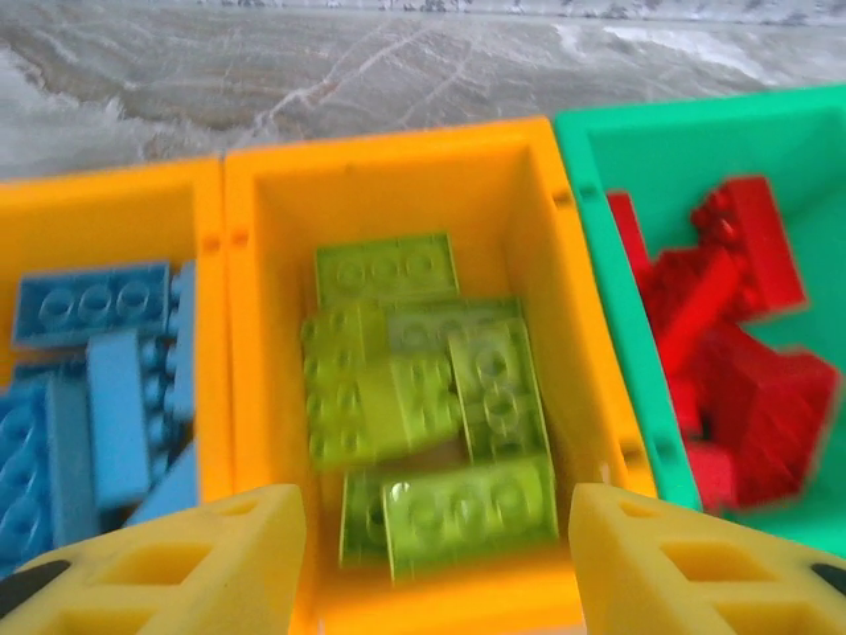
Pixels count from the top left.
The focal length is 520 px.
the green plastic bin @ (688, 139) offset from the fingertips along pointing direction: 14.4 centimeters
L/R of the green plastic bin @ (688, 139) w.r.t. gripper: right
